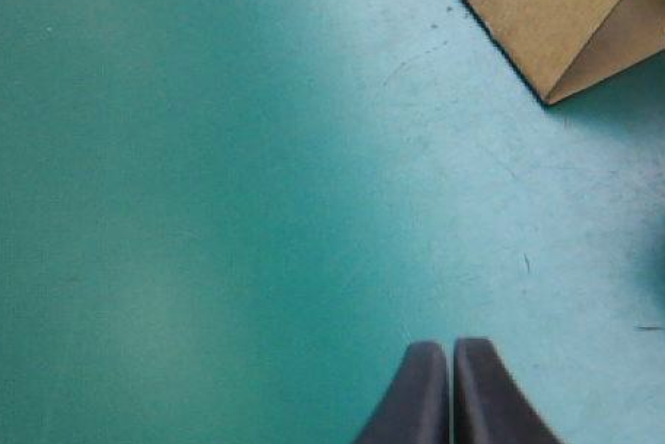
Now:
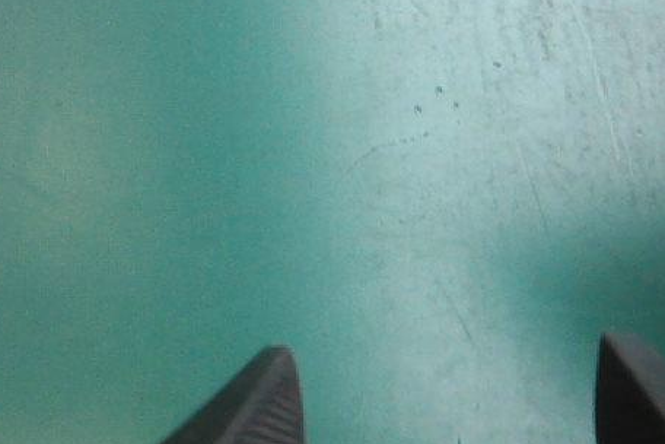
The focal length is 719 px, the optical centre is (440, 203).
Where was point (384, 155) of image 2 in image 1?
[412, 63]
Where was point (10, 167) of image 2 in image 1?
[109, 145]
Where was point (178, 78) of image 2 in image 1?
[230, 51]
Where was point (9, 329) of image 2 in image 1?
[127, 260]
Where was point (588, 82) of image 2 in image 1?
out of view
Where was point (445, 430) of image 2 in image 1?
[513, 254]
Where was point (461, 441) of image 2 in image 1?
[529, 260]
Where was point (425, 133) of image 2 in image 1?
[443, 39]
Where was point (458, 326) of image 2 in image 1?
[506, 173]
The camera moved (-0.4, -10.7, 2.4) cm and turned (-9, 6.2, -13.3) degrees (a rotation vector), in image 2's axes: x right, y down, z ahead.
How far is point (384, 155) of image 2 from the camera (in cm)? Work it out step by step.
In image 1: (412, 63)
Lens distortion: small
Corrected for the turn = (412, 63) rotated by (9, -6.2, 13.3) degrees = (379, -72)
Shift in y = -72 - 155 = -227 px
Pixels from centre = -72 - 203 = -275 px
Depth = (focal length * move down - pixels from centre * move ahead) / shift = (719 * (-10.7) - (-275) * 2.4) / (-227) = (-7693.3 - (-660)) / (-227) = -7033.3 / (-227) = 31.0 cm
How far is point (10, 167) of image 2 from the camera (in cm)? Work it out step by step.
In image 1: (109, 145)
Lens distortion: small
Corrected for the turn = (109, 145) rotated by (9, -6.2, 13.3) degrees = (35, -70)
Shift in y = -70 - 167 = -237 px
Pixels from centre = -70 - 203 = -273 px
Depth = (focal length * move down - pixels from centre * move ahead) / shift = (719 * (-10.7) - (-273) * 2.4) / (-237) = (-7693.3 - (-655.2)) / (-237) = -7038.1 / (-237) = 29.7 cm
